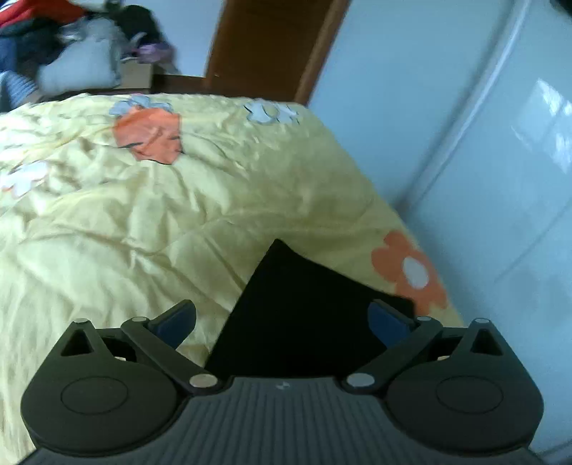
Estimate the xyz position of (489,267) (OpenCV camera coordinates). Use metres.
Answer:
(0.419, 0.058, 0.431)

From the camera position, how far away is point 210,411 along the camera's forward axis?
0.045 meters

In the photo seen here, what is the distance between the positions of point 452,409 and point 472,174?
586mm

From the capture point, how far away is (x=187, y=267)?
182mm

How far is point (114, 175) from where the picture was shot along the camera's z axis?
0.701 feet

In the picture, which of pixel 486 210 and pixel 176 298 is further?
pixel 486 210

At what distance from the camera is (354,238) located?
25.8 cm

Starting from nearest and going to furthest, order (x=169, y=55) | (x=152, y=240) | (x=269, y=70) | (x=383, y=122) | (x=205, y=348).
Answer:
(x=205, y=348) → (x=152, y=240) → (x=383, y=122) → (x=169, y=55) → (x=269, y=70)

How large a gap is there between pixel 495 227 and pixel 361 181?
33.2 cm

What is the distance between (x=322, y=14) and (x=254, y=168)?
226.9cm

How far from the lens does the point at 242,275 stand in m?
0.193

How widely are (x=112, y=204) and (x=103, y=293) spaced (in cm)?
8.6

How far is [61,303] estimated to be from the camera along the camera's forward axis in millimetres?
128

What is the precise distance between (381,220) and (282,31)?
2.158 m

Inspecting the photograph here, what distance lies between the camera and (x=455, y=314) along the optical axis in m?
0.238

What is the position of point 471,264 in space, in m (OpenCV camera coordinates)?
(0.399, 0.054, 0.475)

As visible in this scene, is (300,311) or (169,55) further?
(169,55)

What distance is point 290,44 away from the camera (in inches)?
70.92

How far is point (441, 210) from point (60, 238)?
26.45 inches

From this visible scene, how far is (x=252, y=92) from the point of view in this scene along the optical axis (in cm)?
187.6

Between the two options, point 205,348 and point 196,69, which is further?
point 196,69

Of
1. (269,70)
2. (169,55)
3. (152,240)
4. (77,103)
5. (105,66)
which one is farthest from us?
(269,70)

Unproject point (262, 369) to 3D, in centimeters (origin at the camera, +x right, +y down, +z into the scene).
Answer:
(-1.5, 8.1, 15.3)
